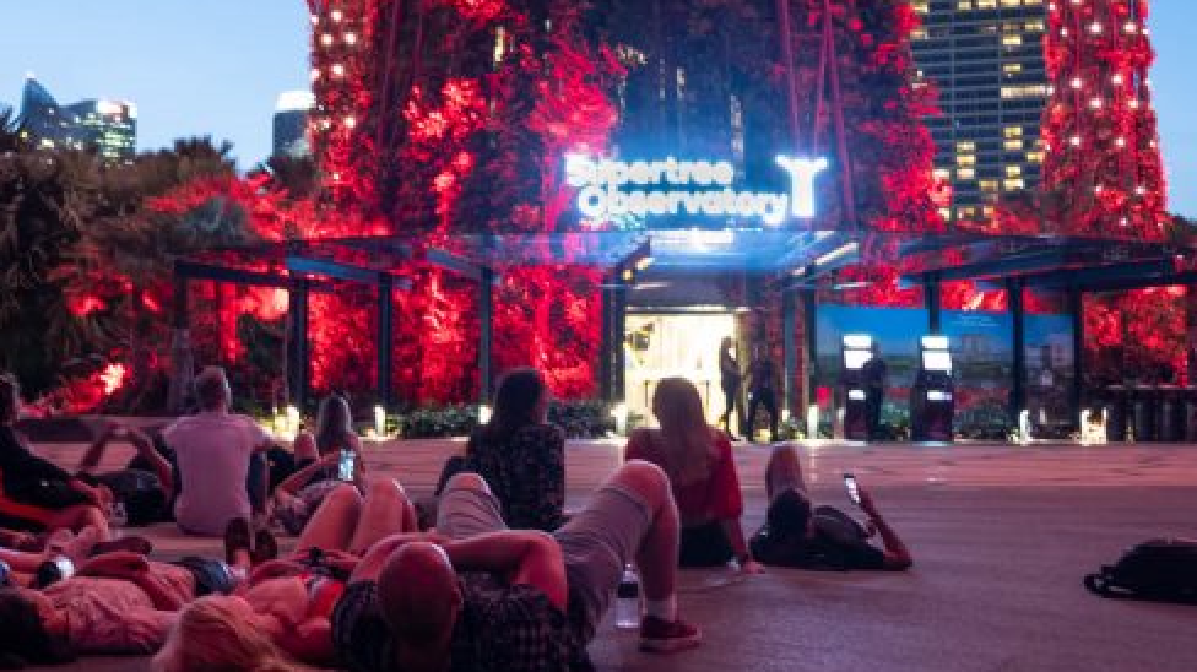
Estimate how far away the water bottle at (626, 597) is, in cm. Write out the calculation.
Endpoints: (632, 566), (622, 630)
True size: about 32.5 cm
Size in pixels = sqrt((632 - 622)^2 + (630 - 566)^2) = 65 px
Focal length: about 1650 px
Distance from the camera = focal length * true size / size in pixels = 1650 * 32.5 / 65 = 825.0 cm
